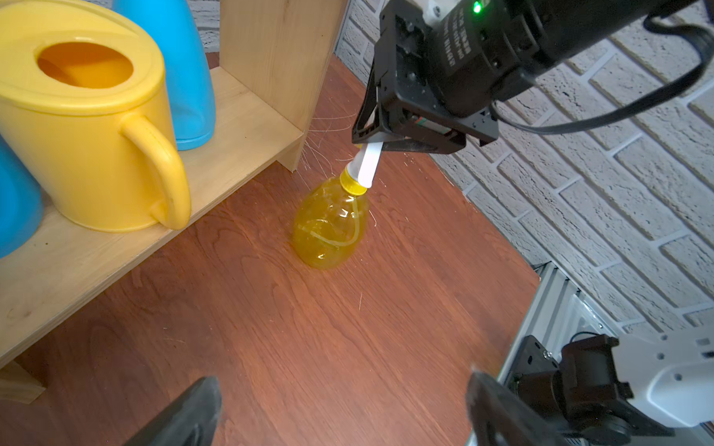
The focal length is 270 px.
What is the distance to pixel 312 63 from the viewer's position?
315 mm

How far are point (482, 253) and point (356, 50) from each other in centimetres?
57.7

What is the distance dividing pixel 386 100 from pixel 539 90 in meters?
0.484

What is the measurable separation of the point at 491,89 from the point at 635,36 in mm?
454

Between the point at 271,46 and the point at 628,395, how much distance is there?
1.685 ft

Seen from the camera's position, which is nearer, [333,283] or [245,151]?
[245,151]

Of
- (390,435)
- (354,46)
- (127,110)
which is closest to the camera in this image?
(127,110)

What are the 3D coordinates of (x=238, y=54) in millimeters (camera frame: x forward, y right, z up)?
(355, -158, 208)

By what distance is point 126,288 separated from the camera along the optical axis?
0.262 metres

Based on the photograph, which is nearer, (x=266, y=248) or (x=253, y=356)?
(x=253, y=356)

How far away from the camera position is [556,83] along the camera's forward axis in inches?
19.20

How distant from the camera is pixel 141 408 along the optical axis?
22.2 cm

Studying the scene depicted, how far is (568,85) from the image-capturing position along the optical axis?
1.573ft

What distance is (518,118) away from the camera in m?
0.542

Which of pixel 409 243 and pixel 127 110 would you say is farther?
pixel 409 243

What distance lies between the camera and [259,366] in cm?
27.5

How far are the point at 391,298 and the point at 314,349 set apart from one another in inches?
5.16

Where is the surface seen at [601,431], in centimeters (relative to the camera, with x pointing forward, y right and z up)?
(28.0, 25.5, -20.3)

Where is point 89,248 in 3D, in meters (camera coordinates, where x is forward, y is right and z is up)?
(0.201, -0.213, -0.019)

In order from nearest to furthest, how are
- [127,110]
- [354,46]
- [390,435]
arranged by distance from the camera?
[127,110]
[390,435]
[354,46]

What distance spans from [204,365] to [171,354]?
3.3cm

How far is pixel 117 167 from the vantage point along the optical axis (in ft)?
0.552

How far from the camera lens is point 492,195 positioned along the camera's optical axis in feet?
2.076
